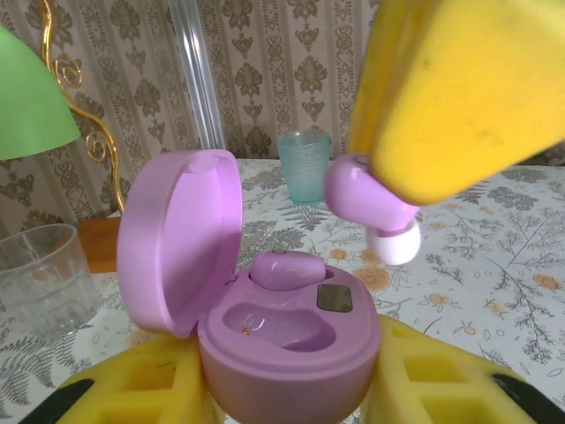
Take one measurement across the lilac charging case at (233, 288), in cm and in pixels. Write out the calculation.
Real size ≈ 5.8 cm
Edge pixels: (132, 188), (354, 408)
Size in the image = √((354 - 132)² + (408 - 188)²) = 313 px
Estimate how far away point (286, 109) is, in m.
0.738
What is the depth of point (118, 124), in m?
0.607
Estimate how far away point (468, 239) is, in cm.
39.7
